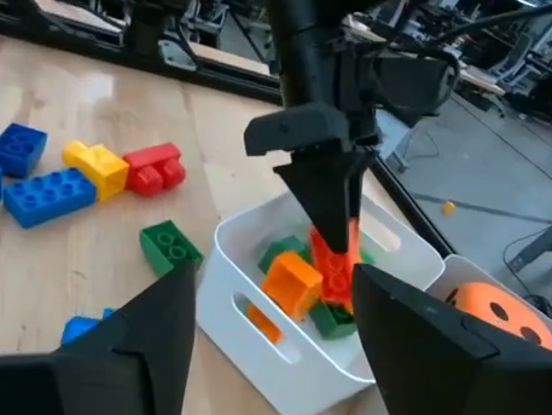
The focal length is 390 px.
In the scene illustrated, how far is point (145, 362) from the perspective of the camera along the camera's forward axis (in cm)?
6.0

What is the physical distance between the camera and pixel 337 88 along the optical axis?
0.890 ft

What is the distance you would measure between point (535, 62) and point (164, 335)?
6.251m

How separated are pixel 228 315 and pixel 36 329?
0.410 feet

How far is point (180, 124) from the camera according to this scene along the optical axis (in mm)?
504

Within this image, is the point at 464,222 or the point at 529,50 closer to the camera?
the point at 464,222

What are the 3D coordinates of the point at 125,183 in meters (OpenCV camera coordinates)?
(-0.144, -0.023, 0.361)

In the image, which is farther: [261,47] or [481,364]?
[261,47]

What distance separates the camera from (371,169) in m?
0.654

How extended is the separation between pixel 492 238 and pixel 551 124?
3.416 m

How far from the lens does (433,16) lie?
3.051 m

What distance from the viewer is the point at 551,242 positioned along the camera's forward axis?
8.096 ft

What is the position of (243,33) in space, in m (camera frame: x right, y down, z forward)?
(-0.300, -1.571, 3.544)

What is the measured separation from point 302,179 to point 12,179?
24.7 cm

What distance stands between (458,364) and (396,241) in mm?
343

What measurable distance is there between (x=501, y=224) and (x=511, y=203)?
1.774 feet

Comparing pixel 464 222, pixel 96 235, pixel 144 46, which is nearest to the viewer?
pixel 96 235

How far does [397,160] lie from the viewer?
3130 mm

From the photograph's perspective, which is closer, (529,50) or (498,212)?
(498,212)

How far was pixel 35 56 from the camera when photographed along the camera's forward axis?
472mm

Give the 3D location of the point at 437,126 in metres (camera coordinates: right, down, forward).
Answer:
(1.699, -0.854, 4.316)

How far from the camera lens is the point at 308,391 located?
0.804 feet

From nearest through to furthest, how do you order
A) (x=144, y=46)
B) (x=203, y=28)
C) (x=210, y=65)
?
(x=144, y=46) < (x=210, y=65) < (x=203, y=28)
